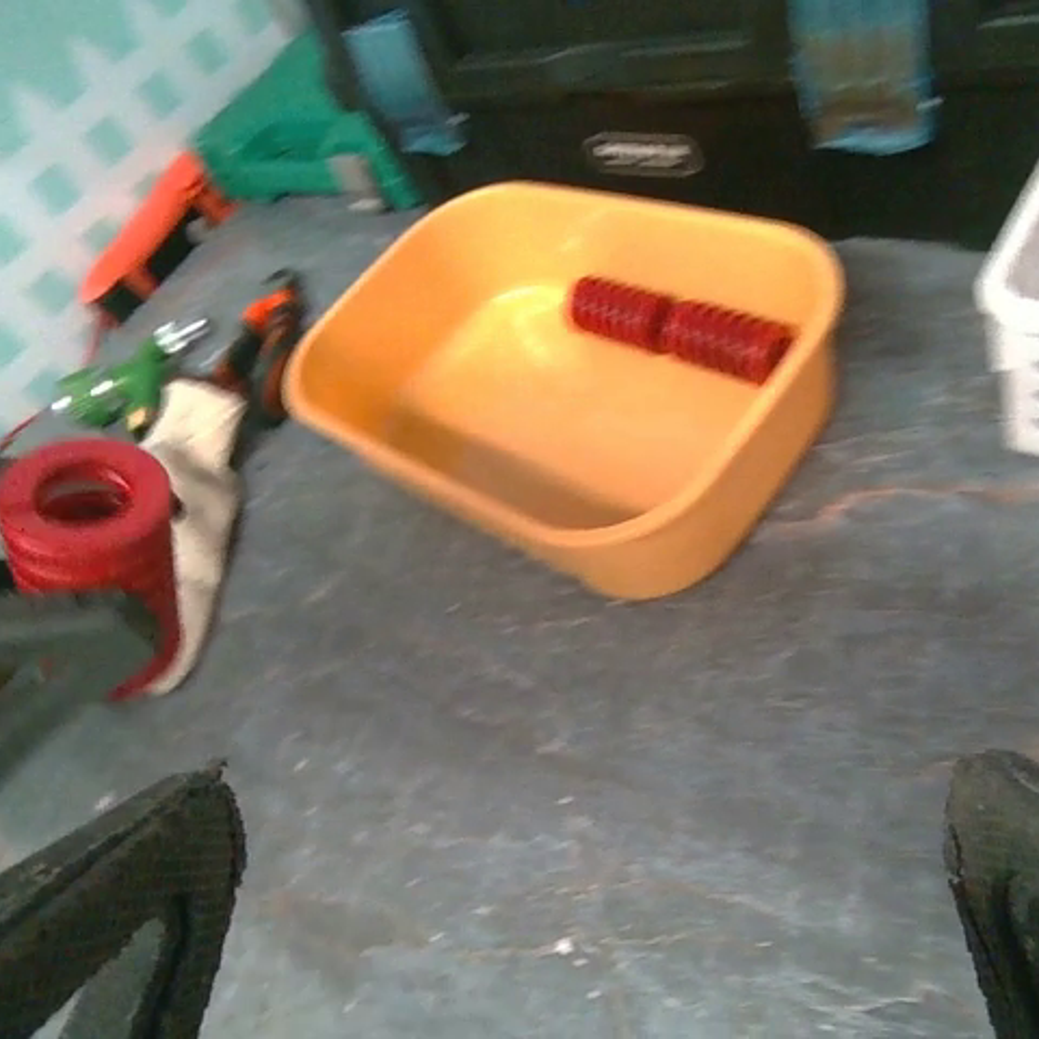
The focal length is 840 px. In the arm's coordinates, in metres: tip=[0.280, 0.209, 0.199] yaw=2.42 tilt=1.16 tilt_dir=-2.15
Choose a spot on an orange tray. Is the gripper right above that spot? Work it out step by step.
Orange tray: pixel (568, 369)
Where the gripper would land: (792, 1022)
Offset right in the image ≈ -0.065 m
Offset up in the image ≈ 0.287 m
Image right, in the arm's axes = (cos(yaw), sin(yaw)) = (cos(2.42), sin(2.42)) = (-0.751, 0.661)
Image up, in the arm's axes = (-sin(yaw), cos(yaw)) = (-0.661, -0.751)
Move = offset right × image right + offset up × image up = -0.065 × (-0.751, 0.661) + 0.287 × (-0.661, -0.751) = (-0.141, -0.259) m
Target = tip + move = (0.280, 0.209) + (-0.141, -0.259) = (0.139, -0.050) m
Distance to move = √((-0.141)² + (-0.259)²) = 0.295 m
Lined up (within 0.02 m)? 0.295 ≥ 0.02, so no
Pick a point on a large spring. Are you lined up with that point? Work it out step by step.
Large spring: pixel (83, 522)
Where the gripper would land: (792, 1022)
Offset right in the image ≈ -0.102 m
Offset up in the image ≈ 0.067 m
Image right, in the arm's axes = (cos(yaw), sin(yaw)) = (cos(2.42), sin(2.42)) = (-0.751, 0.661)
Image up, in the arm's axes = (-sin(yaw), cos(yaw)) = (-0.661, -0.751)
Move = offset right × image right + offset up × image up = -0.102 × (-0.751, 0.661) + 0.067 × (-0.661, -0.751) = (0.032, -0.118) m
Target = tip + move = (0.280, 0.209) + (0.032, -0.118) = (0.312, 0.091) m
Distance to move = √(0.032² + (-0.118)²) = 0.122 m
Lined up (within 0.02 m)? 0.122 ≥ 0.02, so no
